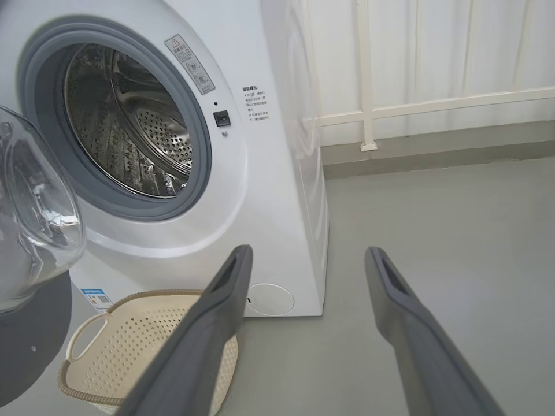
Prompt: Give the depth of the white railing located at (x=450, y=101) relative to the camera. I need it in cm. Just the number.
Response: 104.1

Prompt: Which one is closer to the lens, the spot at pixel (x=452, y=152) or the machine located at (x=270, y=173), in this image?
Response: machine located at (x=270, y=173)

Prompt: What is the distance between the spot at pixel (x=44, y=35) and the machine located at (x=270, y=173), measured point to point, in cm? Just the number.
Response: 36.6

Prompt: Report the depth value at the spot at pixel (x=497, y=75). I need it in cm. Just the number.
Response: 99.0

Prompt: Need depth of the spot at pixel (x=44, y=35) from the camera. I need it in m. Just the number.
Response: 0.399

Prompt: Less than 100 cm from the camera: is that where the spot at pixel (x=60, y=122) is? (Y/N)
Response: Y.

